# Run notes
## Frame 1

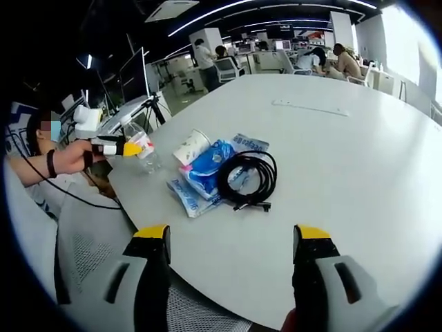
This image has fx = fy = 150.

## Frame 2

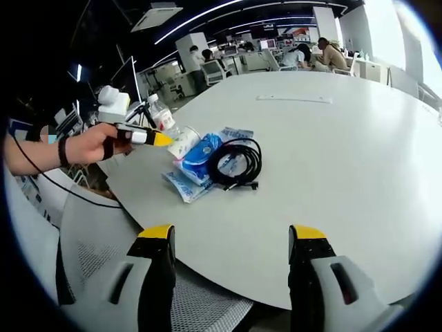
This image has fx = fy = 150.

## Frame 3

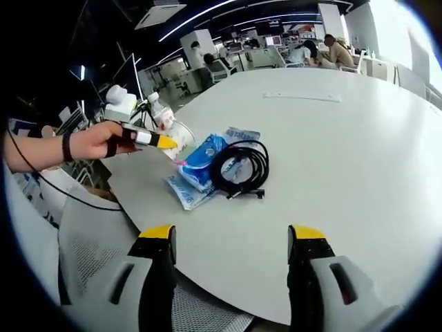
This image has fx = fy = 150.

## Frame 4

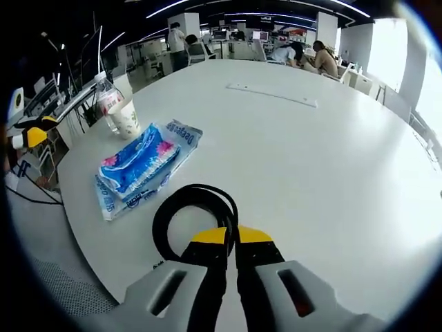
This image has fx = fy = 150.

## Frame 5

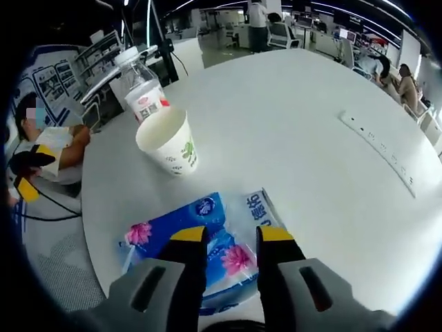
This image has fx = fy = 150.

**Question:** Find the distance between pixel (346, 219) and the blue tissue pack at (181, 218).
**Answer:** 0.21 metres

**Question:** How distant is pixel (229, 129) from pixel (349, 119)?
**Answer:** 0.27 metres

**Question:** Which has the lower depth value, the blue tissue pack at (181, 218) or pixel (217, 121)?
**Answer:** the blue tissue pack at (181, 218)

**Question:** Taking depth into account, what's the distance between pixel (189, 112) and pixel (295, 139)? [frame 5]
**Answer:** 0.21 metres

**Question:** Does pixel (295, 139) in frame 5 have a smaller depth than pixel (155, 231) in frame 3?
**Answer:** no

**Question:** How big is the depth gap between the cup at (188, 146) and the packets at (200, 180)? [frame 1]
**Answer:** 0.05 metres

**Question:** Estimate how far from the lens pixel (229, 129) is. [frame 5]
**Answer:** 0.24 metres

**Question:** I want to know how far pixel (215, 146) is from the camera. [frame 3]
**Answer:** 0.31 metres

